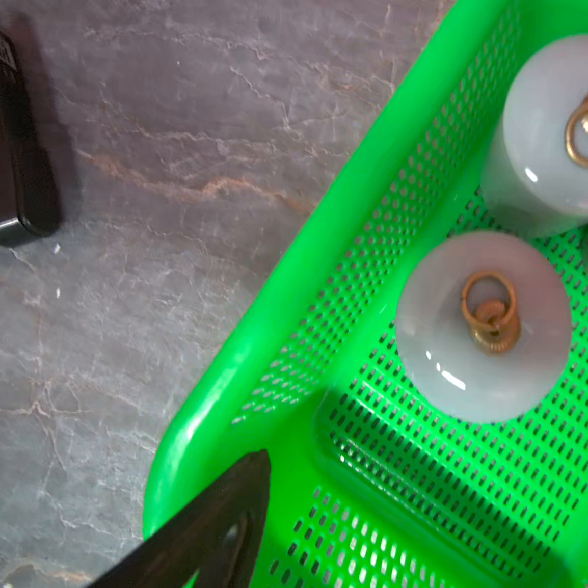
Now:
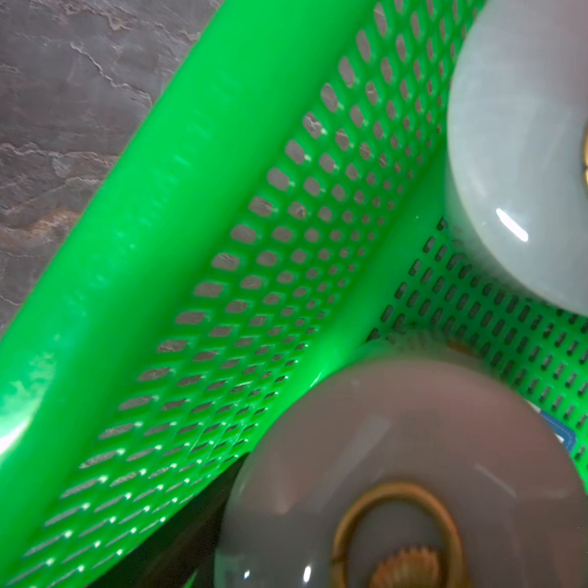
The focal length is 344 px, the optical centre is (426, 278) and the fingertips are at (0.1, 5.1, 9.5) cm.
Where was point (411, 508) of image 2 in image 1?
[494, 282]
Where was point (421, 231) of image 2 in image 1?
[464, 196]
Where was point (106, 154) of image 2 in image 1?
[254, 141]
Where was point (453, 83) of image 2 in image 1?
[506, 104]
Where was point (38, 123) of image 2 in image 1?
[208, 119]
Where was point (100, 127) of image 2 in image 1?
[250, 123]
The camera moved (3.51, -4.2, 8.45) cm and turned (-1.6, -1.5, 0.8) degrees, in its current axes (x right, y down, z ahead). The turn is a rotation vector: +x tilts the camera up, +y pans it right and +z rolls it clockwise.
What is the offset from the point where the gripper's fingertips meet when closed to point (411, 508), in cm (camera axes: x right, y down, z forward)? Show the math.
Same point in image 1: (494, 282)
Lens distortion: small
Without the rotation = (494, 282) rotated by (1.6, 1.5, -0.8) degrees = (503, 271)
Shift in y = 271 − 508 = -237 px
Pixels from centre = 271 − 278 = -7 px
Depth = (focal length × move down − pixels from centre × move ahead) ÷ shift = (344 × (-4.2) − (-7) × 8.45) ÷ (-237) = (-1444.8 − (-59.15)) ÷ (-237) = -1385.65 ÷ (-237) = 5.8 cm
Right of the camera ≈ -0.3 cm
Down from the camera ≈ 3.6 cm
Offset = (right, down, depth) − fingertips = (-0.3, 3.6, 5.8) − (0.1, 5.1, 9.5) = (-0.4, -1.5, -3.7) cm
Between the fingers? no
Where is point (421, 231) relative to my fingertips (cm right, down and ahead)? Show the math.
Same point in image 1: (464, 196)
Lens distortion: small
Without the rotation = (464, 196) rotated by (1.6, 1.5, -0.8) degrees = (472, 185)
Shift in x = 472 − 421 = 51 px
Pixels from centre = 472 − 426 = 46 px
Depth = (focal length × move right − pixels from centre × move ahead) ÷ shift = (344 × 3.51 − 46 × 8.45) ÷ 51 = (1207.44 − 388.7) ÷ 51 = 818.74 ÷ 51 = 16.1 cm
Right of the camera = (x − centre x) × depth ÷ focal length = (421 − 426) × 16.1 ÷ 344 = -0.2 cm
Down from the camera = (y − centre y) × depth ÷ focal length = (231 − 278) × 16.1 ÷ 344 = -2.2 cm
Offset = (right, down, depth) − fingertips = (-0.2, -2.2, 16.1) − (0.1, 5.1, 9.5) = (-0.3, -7.3, 6.6) cm
Between the fingers? no
